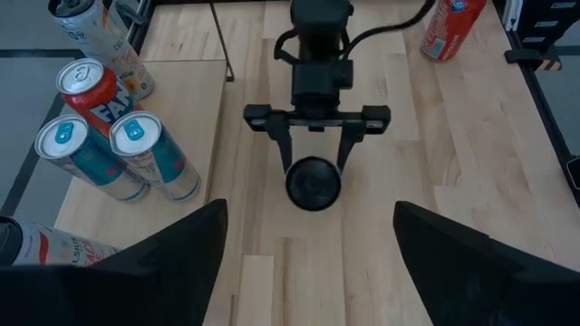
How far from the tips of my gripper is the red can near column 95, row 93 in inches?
13.6
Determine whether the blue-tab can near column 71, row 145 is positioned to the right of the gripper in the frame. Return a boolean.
false
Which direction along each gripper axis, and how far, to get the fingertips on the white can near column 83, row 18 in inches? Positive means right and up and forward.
-10.2, 4.0, 11.3
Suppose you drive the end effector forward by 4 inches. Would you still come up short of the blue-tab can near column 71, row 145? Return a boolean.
true
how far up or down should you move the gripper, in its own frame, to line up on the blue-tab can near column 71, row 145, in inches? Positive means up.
-0.9
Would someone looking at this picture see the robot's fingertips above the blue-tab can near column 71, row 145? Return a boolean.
false
